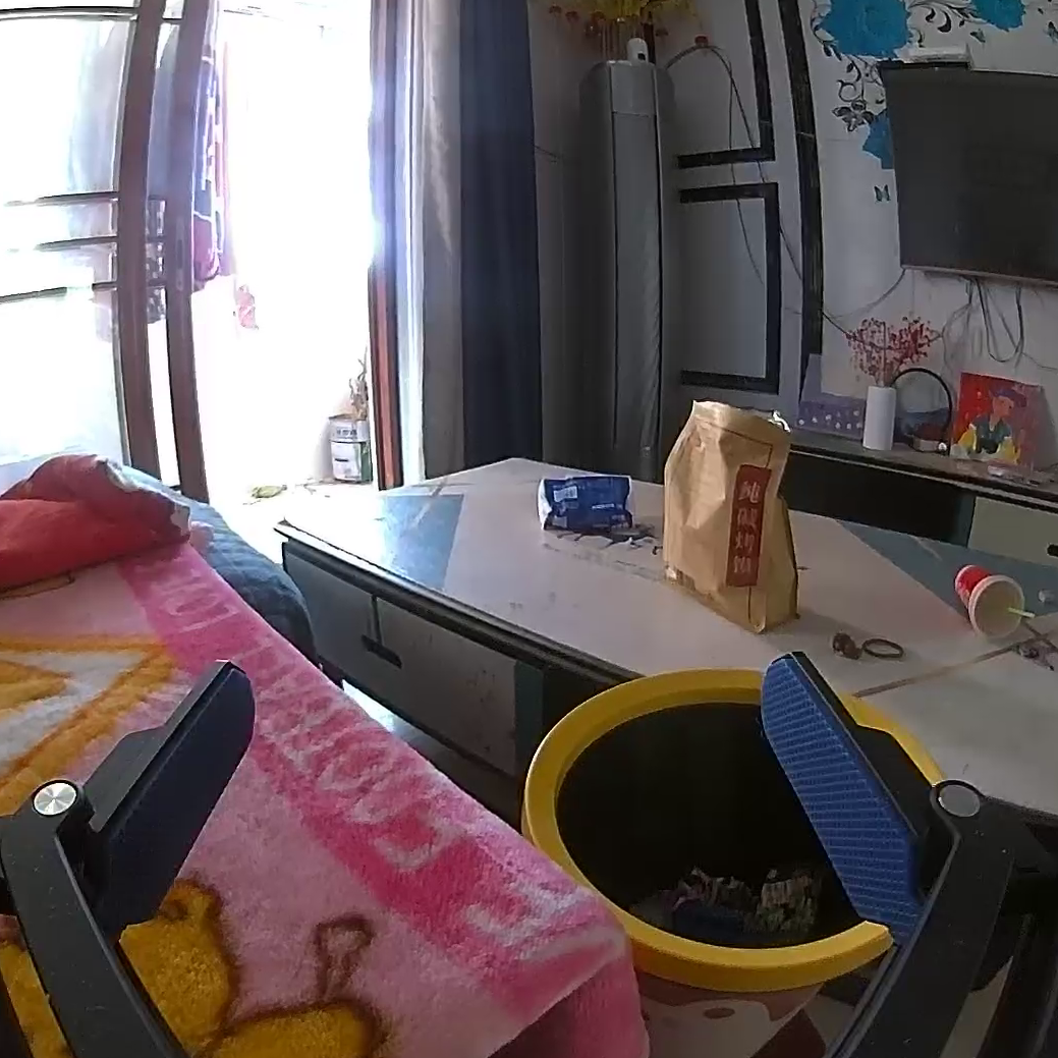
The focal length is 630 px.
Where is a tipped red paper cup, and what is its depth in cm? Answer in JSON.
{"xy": [990, 596], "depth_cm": 60.7}
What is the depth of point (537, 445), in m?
2.267
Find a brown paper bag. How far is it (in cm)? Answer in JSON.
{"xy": [735, 514], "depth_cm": 68.7}
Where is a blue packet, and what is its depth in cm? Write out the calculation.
Pixel: (588, 501)
Opposite edges: (541, 505), (628, 505)
Size in the image = 628 − 541 = 87 px
Actual size ≈ 15.2 cm
Distance = focal length × actual size / size in the image = 630 × 15.2 / 87 = 110.1 cm
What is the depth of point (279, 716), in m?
0.334
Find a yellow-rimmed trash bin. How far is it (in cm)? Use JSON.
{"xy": [603, 738], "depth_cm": 41.9}
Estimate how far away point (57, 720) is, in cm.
29.9
